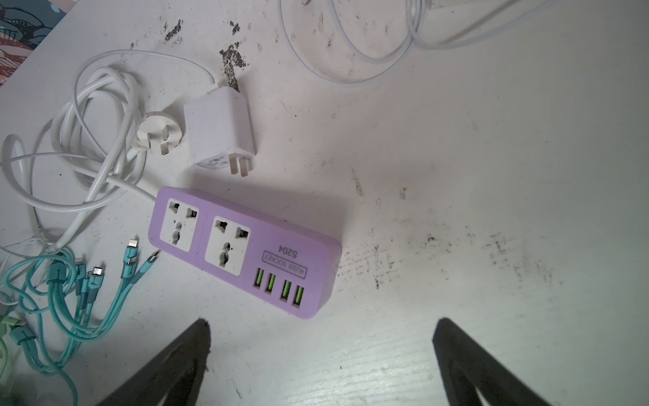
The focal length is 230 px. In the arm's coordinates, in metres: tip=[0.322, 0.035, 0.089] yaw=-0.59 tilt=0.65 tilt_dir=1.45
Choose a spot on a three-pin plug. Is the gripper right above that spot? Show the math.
Three-pin plug: at (158, 135)
Going straight down, the gripper lands at: (354, 283)
Offset right in the picture ≈ -0.179 m
Offset up in the picture ≈ 0.118 m
Picture right, in the arm's axes = (cos(yaw), sin(yaw)) = (cos(-0.59), sin(-0.59)) = (0.831, -0.556)
Picture up, in the arm's axes = (-sin(yaw), cos(yaw)) = (0.556, 0.831)
Move = offset right × picture right + offset up × picture up = -0.179 × (0.831, -0.556) + 0.118 × (0.556, 0.831) = (-0.083, 0.198) m
New position = tip + move = (0.322, 0.035) + (-0.083, 0.198) = (0.239, 0.233) m
Distance to move = √((-0.083)² + 0.198²) = 0.215 m
Lined up (within 0.02 m)? 0.215 ≥ 0.02, so no
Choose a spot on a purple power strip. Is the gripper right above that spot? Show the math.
Purple power strip: at (246, 246)
Going straight down, the gripper lands at: (354, 283)
Offset right in the picture ≈ -0.073 m
Offset up in the picture ≈ 0.026 m
Picture right, in the arm's axes = (cos(yaw), sin(yaw)) = (cos(-0.59), sin(-0.59)) = (0.831, -0.556)
Picture up, in the arm's axes = (-sin(yaw), cos(yaw)) = (0.556, 0.831)
Move = offset right × picture right + offset up × picture up = -0.073 × (0.831, -0.556) + 0.026 × (0.556, 0.831) = (-0.046, 0.062) m
New position = tip + move = (0.322, 0.035) + (-0.046, 0.062) = (0.276, 0.097) m
Distance to move = √((-0.046)² + 0.062²) = 0.077 m
Lined up (within 0.02 m)? 0.077 ≥ 0.02, so no
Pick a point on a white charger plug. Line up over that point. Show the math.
White charger plug: at (219, 129)
Going straight down, the gripper lands at: (354, 283)
Offset right in the picture ≈ -0.101 m
Offset up in the picture ≈ 0.111 m
Picture right, in the arm's axes = (cos(yaw), sin(yaw)) = (cos(-0.59), sin(-0.59)) = (0.831, -0.556)
Picture up, in the arm's axes = (-sin(yaw), cos(yaw)) = (0.556, 0.831)
Move = offset right × picture right + offset up × picture up = -0.101 × (0.831, -0.556) + 0.111 × (0.556, 0.831) = (-0.022, 0.148) m
New position = tip + move = (0.322, 0.035) + (-0.022, 0.148) = (0.300, 0.183) m
Distance to move = √((-0.022)² + 0.148²) = 0.150 m
Lined up before the move (within 0.02 m)? 0.150 ≥ 0.02, so no
